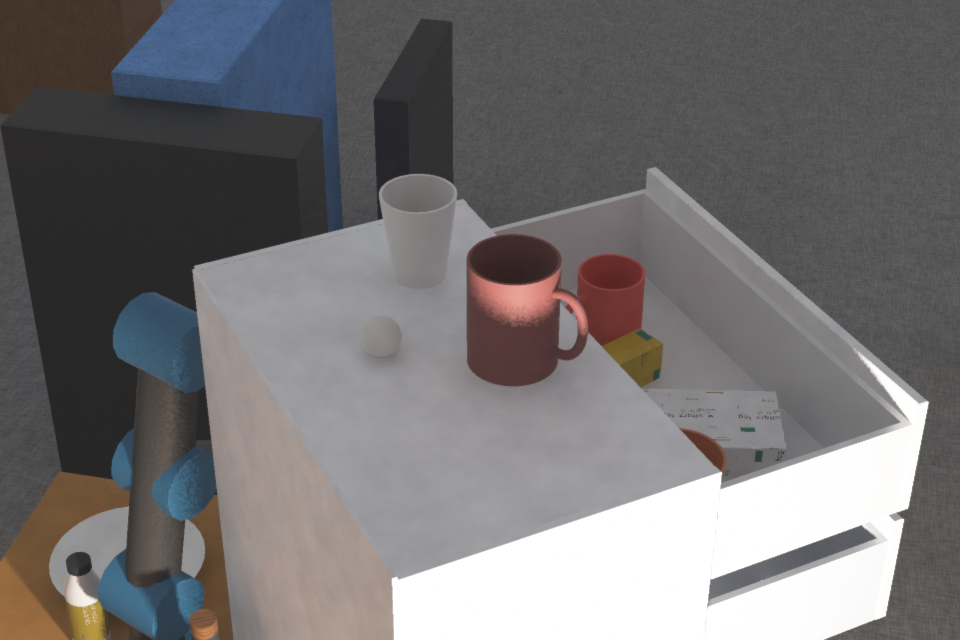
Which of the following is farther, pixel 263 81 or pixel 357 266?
pixel 263 81

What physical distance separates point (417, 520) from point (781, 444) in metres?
0.44

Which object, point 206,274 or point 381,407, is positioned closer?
point 381,407

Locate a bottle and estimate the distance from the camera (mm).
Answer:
(84, 600), 2087 mm

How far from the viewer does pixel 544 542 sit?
4.747 ft

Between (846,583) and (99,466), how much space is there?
2.27 m

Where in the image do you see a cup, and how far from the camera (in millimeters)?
[418, 227], 1691 millimeters

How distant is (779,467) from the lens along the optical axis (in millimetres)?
1568

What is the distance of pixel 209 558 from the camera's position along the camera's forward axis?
2.28 m

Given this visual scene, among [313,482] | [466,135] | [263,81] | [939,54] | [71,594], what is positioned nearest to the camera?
[313,482]

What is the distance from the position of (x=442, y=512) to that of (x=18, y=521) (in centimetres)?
234.2

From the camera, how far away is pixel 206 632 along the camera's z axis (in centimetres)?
185.9

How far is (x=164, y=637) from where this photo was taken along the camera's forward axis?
2.00 m

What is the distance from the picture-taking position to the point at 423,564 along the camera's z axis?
140.6 centimetres

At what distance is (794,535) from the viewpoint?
162.8 cm

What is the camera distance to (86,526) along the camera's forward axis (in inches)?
90.71

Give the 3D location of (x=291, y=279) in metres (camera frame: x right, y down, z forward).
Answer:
(-0.195, -0.042, 1.758)

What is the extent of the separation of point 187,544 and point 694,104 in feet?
10.50

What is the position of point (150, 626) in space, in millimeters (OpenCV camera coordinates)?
(-384, 357, 1979)
